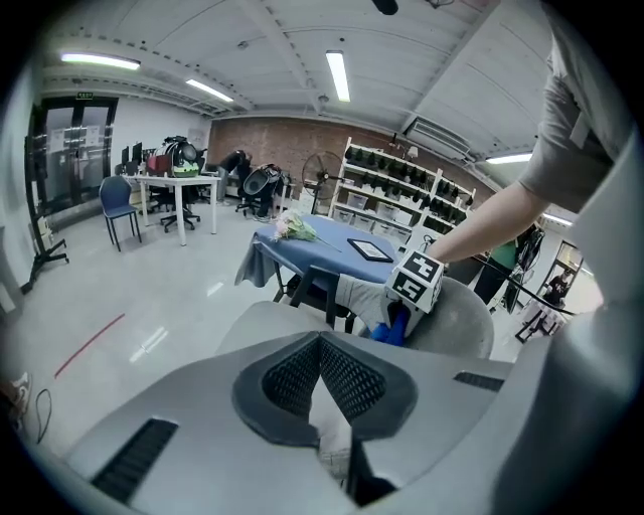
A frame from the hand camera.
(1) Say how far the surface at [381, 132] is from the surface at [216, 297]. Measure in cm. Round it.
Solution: Roughly 440 centimetres in a straight line.
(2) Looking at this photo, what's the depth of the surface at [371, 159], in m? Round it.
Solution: That's 2.72 metres.
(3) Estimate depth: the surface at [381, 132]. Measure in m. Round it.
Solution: That's 2.84 metres.
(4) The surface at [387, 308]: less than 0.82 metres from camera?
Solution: yes
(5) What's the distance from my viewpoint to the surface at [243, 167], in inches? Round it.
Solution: Roughly 111 inches.
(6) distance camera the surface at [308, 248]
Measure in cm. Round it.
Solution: That's 56 centimetres.
